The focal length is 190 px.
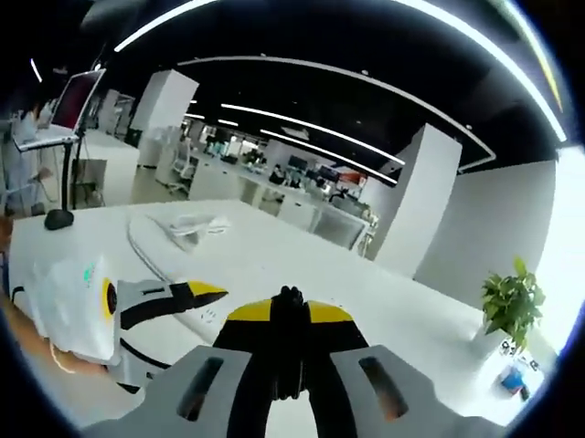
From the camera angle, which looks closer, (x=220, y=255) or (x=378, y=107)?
(x=220, y=255)

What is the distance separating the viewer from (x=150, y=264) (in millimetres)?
312

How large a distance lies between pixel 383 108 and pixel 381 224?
6.404 feet

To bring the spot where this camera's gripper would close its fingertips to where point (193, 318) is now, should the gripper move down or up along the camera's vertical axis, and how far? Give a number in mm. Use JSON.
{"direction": "down", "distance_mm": 95}

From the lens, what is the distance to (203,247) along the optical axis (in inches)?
18.76

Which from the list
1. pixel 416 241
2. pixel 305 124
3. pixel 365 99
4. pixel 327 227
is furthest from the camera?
pixel 305 124

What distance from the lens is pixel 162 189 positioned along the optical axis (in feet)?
9.472

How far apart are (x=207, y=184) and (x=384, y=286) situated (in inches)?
105.62

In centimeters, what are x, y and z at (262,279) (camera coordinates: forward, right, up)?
(45.6, -7.0, -15.3)

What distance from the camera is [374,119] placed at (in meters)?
3.121

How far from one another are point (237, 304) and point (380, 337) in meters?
0.344

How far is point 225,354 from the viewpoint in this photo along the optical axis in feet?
0.175

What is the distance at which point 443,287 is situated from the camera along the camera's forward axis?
6.961 feet

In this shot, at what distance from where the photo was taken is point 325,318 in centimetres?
8.6

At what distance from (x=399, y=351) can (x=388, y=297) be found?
30.4 cm

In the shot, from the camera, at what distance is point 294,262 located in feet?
2.041

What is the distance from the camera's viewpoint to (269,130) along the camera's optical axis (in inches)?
199.16

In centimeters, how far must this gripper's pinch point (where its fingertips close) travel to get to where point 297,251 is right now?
60.2

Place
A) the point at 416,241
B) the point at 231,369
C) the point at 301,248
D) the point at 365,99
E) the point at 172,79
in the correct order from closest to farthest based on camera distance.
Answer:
1. the point at 231,369
2. the point at 301,248
3. the point at 416,241
4. the point at 365,99
5. the point at 172,79

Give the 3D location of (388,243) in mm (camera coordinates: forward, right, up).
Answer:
(2394, 1337, -351)

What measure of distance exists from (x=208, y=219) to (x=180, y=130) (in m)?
3.763

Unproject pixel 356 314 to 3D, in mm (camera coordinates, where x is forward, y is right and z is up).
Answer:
(439, 169, -253)

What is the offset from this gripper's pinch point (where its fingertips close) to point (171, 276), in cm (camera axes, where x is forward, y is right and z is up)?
(18.8, -24.7, -6.2)

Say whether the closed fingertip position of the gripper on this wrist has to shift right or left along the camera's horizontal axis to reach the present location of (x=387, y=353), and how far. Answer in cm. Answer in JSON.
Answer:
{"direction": "right", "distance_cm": 2.4}

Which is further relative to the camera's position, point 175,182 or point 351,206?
point 351,206

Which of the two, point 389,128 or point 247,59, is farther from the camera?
point 389,128

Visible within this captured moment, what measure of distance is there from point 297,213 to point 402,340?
2.015m
